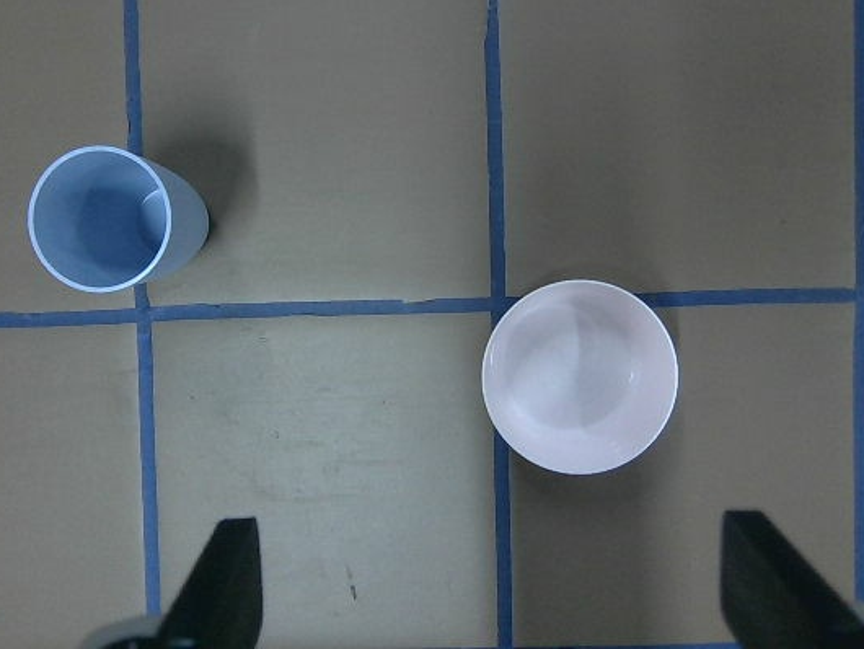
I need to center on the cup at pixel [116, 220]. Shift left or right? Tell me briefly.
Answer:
Left, no doubt.
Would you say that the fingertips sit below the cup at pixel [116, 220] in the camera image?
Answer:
Yes.
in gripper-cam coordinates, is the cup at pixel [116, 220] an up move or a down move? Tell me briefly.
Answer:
Up, as the camera sees it.
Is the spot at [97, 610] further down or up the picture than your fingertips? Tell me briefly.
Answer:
In the picture, the spot at [97, 610] appears further down.
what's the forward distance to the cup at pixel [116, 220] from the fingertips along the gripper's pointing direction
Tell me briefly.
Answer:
34 cm from the fingertips.
